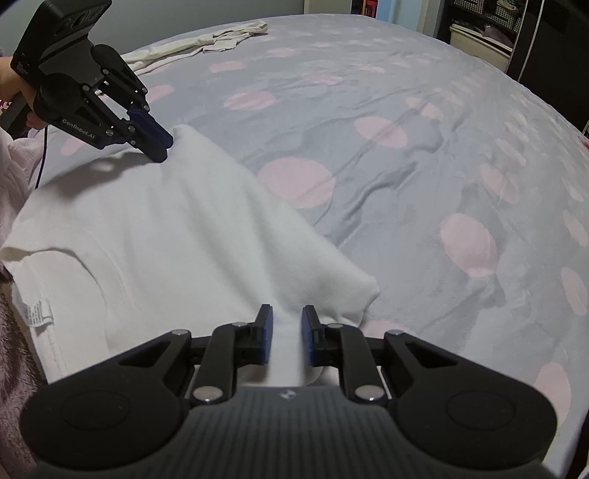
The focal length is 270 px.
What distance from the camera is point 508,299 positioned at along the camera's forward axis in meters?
0.189

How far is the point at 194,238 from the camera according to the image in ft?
0.546

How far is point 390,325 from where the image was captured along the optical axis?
0.581 ft

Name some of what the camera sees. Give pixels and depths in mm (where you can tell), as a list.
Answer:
- pale loose garment (206, 44): 496 mm
- care tag (37, 313)
- white T-shirt (158, 235): 177 mm

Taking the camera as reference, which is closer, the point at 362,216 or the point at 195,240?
the point at 195,240

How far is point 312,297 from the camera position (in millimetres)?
144

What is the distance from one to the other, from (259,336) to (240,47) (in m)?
0.657

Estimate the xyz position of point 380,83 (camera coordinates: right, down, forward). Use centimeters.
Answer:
(16.0, -29.3, 41.1)

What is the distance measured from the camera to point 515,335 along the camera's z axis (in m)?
0.169

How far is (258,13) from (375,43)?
140.6 cm

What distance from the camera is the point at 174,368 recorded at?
66 mm

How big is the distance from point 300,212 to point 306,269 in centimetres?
8.9

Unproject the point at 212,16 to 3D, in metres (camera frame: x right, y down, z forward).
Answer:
(-0.506, -1.507, 1.265)

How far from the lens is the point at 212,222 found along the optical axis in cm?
16.9

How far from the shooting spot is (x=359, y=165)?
0.872 ft

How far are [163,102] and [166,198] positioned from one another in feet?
0.825

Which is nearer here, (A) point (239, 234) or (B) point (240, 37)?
(A) point (239, 234)
